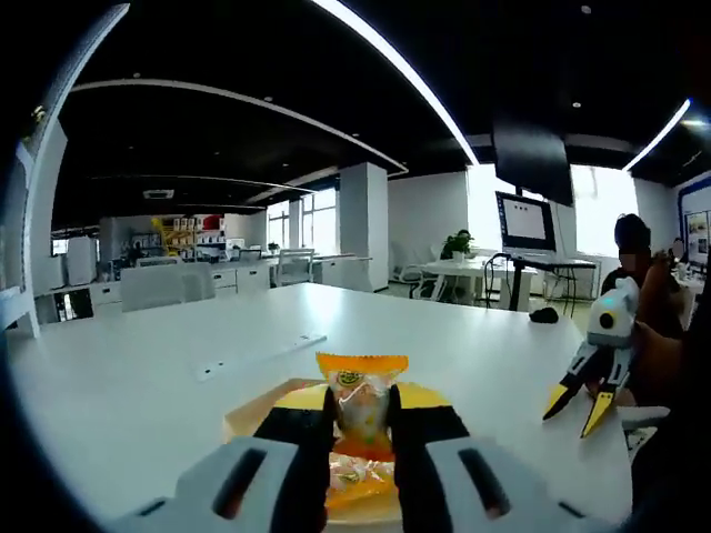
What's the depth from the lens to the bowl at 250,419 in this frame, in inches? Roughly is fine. 8 inches
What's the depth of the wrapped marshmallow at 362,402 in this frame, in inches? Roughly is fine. 4 inches
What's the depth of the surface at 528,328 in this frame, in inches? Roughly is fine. 19 inches
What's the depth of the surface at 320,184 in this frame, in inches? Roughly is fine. 210 inches
